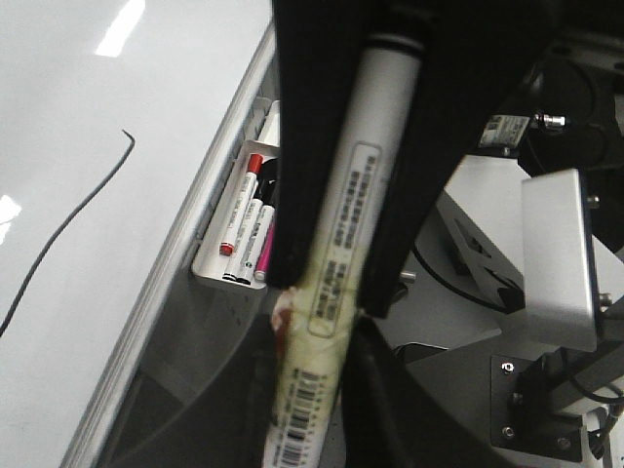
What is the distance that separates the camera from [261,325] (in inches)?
4.13

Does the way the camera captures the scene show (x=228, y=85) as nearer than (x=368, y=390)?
No

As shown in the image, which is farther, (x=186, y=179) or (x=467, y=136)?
(x=186, y=179)

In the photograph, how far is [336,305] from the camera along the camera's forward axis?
0.323ft

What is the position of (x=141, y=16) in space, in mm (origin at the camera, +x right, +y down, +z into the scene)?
(-138, -160, 391)

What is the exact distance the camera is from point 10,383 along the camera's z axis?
0.902 ft

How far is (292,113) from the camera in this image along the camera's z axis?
0.087 meters

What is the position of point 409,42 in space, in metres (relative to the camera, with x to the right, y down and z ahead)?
(0.017, -0.030, 0.083)

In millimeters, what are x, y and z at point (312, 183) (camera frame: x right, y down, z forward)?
(0, -6, 93)

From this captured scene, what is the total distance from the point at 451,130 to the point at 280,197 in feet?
0.115

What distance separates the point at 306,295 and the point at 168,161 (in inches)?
12.06

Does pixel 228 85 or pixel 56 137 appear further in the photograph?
pixel 228 85

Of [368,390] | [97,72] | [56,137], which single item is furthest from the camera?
[97,72]

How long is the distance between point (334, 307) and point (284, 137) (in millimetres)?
36

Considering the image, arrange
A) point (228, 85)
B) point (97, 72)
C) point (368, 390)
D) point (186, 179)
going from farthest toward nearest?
point (228, 85) → point (186, 179) → point (97, 72) → point (368, 390)

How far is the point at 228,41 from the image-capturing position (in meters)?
0.455

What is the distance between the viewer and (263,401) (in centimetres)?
7.8

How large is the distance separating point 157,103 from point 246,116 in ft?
0.290

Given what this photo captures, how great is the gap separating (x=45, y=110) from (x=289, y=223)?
290mm

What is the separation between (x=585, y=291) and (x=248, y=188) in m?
0.390

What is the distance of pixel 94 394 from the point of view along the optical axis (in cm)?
30.5

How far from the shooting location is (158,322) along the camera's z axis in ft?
1.122

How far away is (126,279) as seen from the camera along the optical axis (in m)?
0.335
